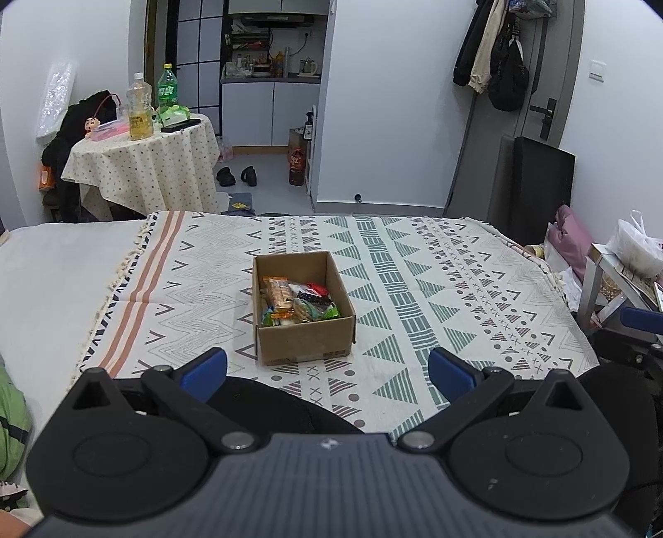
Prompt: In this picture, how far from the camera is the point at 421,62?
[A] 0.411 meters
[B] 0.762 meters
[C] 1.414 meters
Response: [C]

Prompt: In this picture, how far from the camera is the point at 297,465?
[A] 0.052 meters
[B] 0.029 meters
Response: [A]

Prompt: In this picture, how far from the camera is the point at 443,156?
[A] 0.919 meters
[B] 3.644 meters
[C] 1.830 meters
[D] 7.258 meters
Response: [C]

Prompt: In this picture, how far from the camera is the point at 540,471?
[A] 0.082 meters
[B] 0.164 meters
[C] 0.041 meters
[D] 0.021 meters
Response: [C]

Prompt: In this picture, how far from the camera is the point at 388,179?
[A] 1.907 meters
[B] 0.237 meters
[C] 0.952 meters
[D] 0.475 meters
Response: [A]

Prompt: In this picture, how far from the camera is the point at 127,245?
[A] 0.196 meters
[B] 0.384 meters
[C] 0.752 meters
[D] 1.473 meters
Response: [C]

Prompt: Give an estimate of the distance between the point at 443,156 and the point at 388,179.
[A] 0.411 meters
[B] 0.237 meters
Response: [A]

